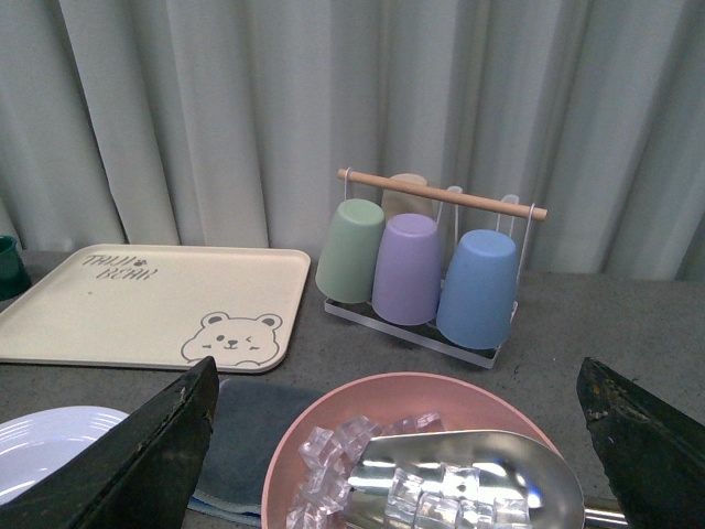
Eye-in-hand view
<question>In its own camera frame, must the tool tip rise or drop to point straight at the pink bowl at column 388, row 397? Reply in plain English.</question>
<answer>Per the wrist feed, pointing the jaws at the pink bowl at column 388, row 397 needs a move down.</answer>
<question>Along the approach direction, how far is the plate at column 40, row 441 past the fingertips? Use centimeters. Round it. Reply in plain English.</question>
<answer>Along the gripper's pointing direction, the plate at column 40, row 441 lies ahead of the fingertips by 19 cm.</answer>
<question>Along the gripper frame's vertical axis, how far is the plate at column 40, row 441 from where the gripper points? Use centimeters. Round it. Reply in plain English.</question>
<answer>Measured in the wrist cam image, the plate at column 40, row 441's vertical distance from the end effector's aim line is 26 cm down.</answer>
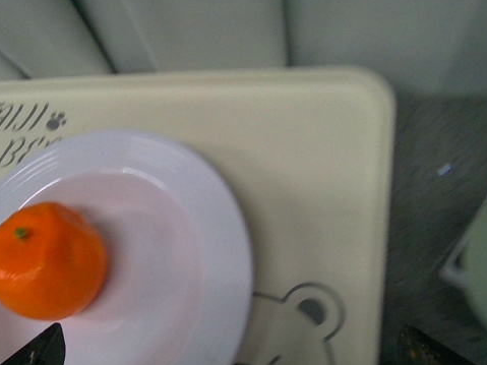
<question>In its own camera frame, must the tool tip rise or drop to point straight at the plate at column 153, row 346? Reply in plain English.</question>
<answer>Per the wrist feed, pointing the jaws at the plate at column 153, row 346 needs a move down.</answer>
<question>Along the approach direction, how far is the orange at column 44, row 256 past the fingertips? Use centimeters. Round it. Reply in plain English.</question>
<answer>Along the gripper's pointing direction, the orange at column 44, row 256 lies ahead of the fingertips by 12 cm.</answer>
